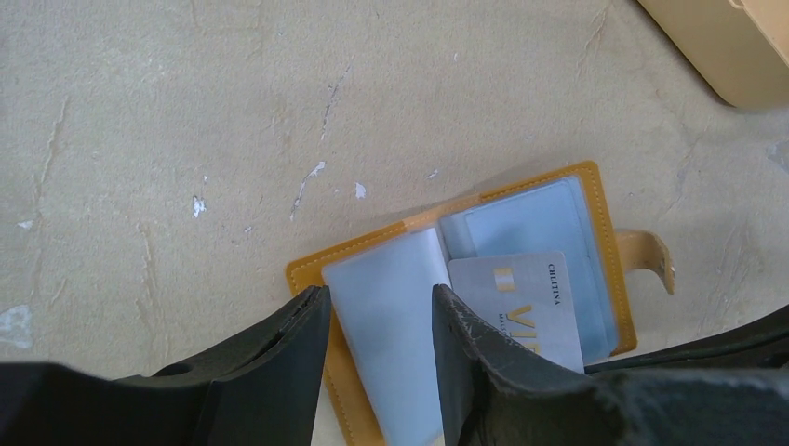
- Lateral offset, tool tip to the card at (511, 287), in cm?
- 5 centimeters to the right
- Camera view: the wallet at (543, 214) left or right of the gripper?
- right
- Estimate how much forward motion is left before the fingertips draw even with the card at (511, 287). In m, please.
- 0.01 meters
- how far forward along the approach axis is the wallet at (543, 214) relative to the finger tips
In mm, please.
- 51 millimeters
